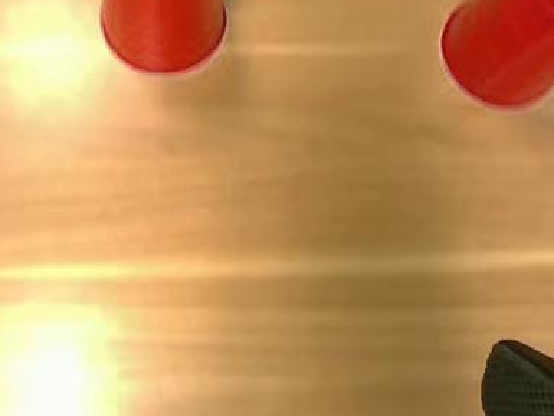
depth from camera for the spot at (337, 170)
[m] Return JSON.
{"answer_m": 0.415}
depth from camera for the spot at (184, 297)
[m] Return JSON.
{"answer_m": 0.383}
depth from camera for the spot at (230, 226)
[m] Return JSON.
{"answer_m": 0.396}
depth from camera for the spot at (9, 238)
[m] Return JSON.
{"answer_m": 0.369}
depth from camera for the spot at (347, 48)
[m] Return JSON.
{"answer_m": 0.432}
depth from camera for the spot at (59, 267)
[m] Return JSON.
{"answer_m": 0.372}
